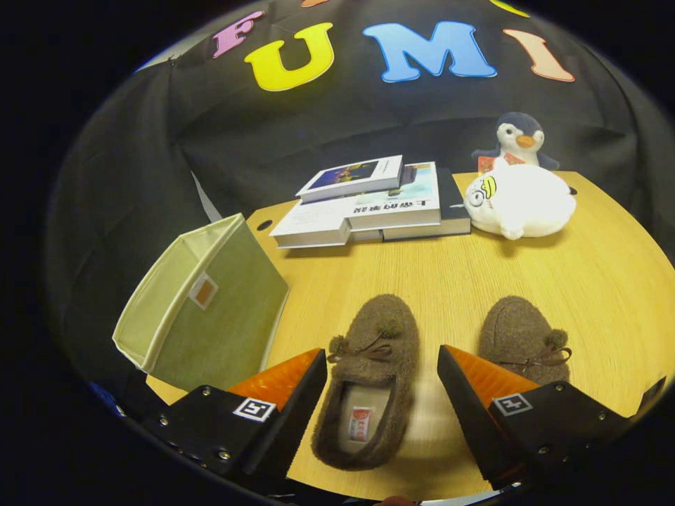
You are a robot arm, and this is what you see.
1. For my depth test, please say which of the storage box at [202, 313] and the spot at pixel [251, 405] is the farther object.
I think the storage box at [202, 313].
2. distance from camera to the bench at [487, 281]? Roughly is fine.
Close to 27 centimeters.
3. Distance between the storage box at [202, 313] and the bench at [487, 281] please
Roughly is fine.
37 centimeters
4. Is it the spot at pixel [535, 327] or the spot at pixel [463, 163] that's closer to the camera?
The spot at pixel [535, 327] sits closer.
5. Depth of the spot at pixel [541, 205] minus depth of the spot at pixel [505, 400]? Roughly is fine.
by 18 centimeters
